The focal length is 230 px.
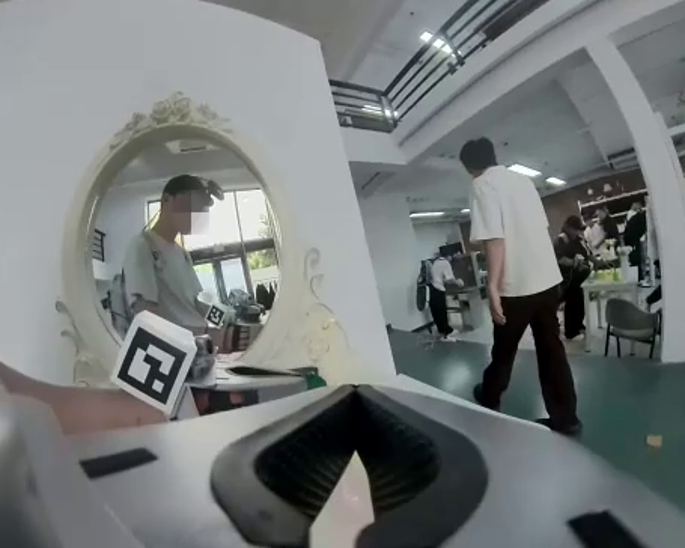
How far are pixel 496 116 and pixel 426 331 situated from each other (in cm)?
324.3

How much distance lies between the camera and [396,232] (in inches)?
158.39

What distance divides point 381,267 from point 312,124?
11.020 ft

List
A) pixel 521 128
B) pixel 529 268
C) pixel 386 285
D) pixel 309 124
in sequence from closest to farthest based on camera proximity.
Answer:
1. pixel 309 124
2. pixel 529 268
3. pixel 521 128
4. pixel 386 285

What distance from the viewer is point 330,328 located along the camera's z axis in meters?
0.534

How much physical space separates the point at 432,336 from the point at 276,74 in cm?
347.8

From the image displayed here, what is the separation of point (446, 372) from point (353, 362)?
1944 mm

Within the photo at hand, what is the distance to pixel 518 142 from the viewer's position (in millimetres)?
2493

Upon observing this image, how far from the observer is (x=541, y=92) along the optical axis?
143.5 cm

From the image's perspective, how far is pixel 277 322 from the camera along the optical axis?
488 millimetres

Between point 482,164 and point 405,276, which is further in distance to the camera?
point 405,276

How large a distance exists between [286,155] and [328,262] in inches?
11.82

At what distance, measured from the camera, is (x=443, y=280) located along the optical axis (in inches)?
137.94

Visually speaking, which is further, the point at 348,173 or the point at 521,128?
the point at 521,128

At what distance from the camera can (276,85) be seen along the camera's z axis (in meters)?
0.559

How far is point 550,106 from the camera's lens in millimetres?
1615

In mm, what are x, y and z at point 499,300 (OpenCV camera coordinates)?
(709, 124, 893)

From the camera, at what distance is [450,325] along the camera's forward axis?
3.545m

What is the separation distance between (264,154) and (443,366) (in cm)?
245.4

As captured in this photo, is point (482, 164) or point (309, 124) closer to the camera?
point (309, 124)

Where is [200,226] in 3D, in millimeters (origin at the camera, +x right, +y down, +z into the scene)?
(-322, -106, 471)

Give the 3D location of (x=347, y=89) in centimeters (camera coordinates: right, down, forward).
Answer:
(1.7, -253.0, 259.9)

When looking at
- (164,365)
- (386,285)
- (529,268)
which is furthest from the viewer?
(386,285)
